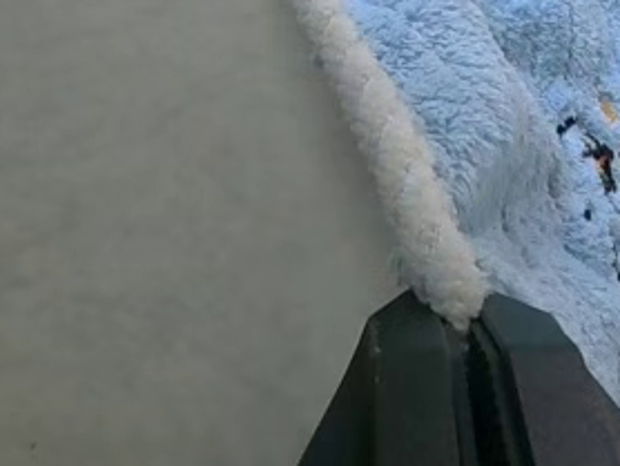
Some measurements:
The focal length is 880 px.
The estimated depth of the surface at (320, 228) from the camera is 0.163 meters.
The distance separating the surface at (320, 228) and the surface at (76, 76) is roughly 0.056 meters.
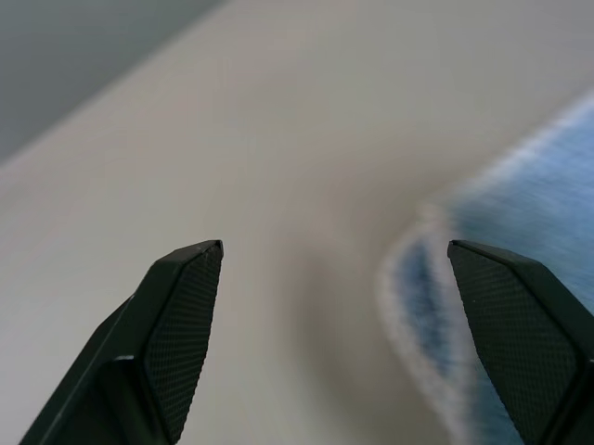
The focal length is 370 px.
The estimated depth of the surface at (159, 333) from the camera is 0.061 meters.
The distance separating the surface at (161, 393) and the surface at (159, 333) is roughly 0.011 meters.
